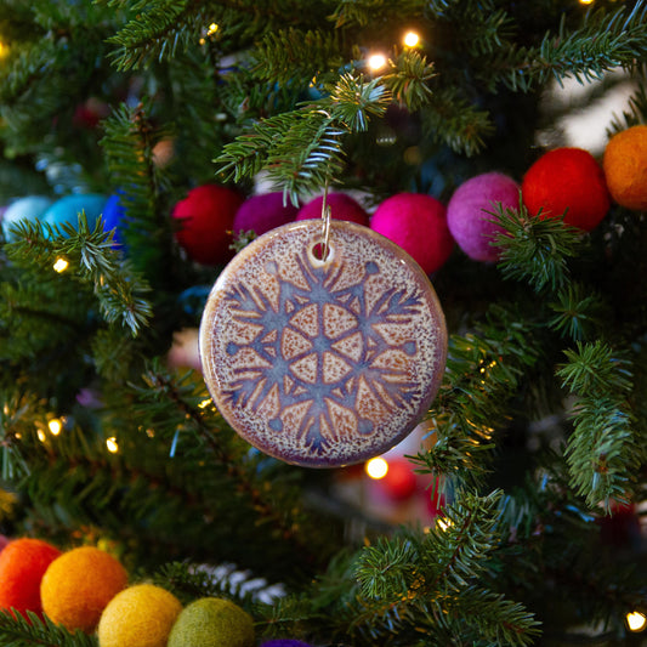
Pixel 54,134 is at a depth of 384 millimetres.
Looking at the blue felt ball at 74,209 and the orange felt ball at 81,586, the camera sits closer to the orange felt ball.
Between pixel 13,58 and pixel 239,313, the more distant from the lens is pixel 13,58.
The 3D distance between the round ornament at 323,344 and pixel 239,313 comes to 24 millimetres.
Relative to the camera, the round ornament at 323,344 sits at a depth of 262 millimetres.
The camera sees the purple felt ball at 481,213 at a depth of 276 millimetres.
